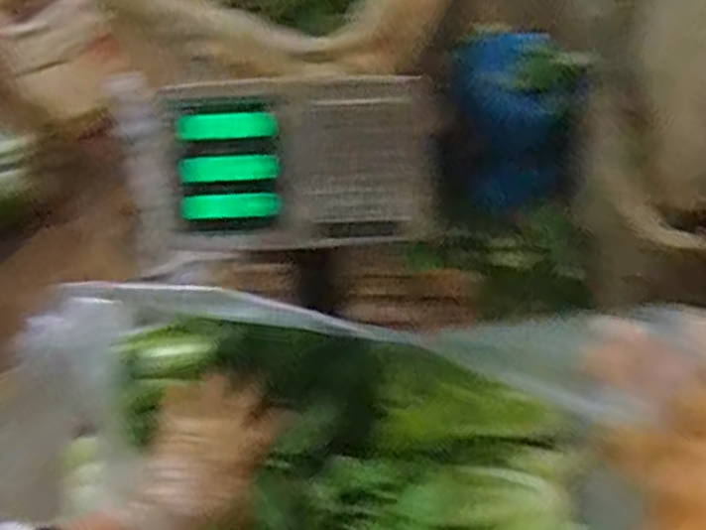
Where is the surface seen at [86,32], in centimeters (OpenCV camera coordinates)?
(-56.6, -49.5, 150.4)

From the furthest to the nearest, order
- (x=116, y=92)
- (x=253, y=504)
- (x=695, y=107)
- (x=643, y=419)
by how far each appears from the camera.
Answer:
(x=116, y=92)
(x=695, y=107)
(x=253, y=504)
(x=643, y=419)

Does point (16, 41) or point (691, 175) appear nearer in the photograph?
point (691, 175)

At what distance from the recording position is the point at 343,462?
542mm

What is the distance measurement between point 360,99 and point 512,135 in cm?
90.9

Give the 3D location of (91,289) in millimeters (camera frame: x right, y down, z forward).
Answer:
(-200, 19, 541)

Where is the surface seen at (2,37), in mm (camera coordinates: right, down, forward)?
(-708, -460, 1429)

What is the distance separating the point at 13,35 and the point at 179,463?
3.976ft

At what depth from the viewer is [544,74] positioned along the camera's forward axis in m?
1.407

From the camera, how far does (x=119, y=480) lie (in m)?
0.529

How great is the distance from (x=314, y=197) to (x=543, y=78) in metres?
0.944

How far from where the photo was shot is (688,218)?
3.103 feet

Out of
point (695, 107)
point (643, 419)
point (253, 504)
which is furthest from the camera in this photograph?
point (695, 107)

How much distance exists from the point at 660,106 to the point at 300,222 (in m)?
0.503

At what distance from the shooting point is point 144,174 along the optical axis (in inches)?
61.58

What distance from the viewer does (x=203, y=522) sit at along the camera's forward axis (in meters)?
0.497

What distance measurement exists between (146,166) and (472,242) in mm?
728

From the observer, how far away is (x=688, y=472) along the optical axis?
25.4cm

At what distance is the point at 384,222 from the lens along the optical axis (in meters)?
0.632

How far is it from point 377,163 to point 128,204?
1.136m

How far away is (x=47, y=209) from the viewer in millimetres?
1555

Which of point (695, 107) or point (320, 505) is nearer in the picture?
point (320, 505)

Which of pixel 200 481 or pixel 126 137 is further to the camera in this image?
pixel 126 137
